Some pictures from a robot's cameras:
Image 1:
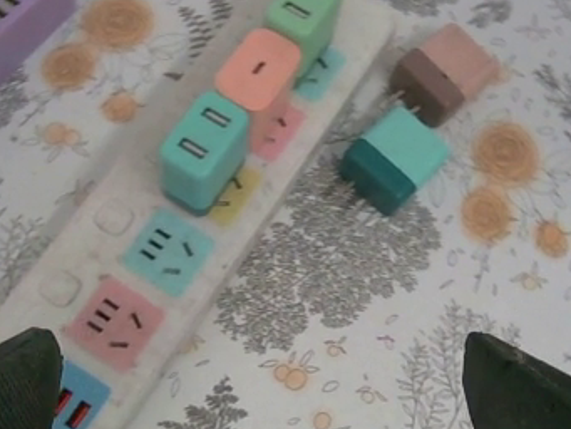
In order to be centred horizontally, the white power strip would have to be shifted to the right.
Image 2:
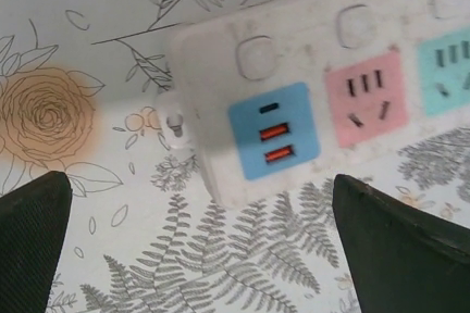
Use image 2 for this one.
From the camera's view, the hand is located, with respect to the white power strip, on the left.
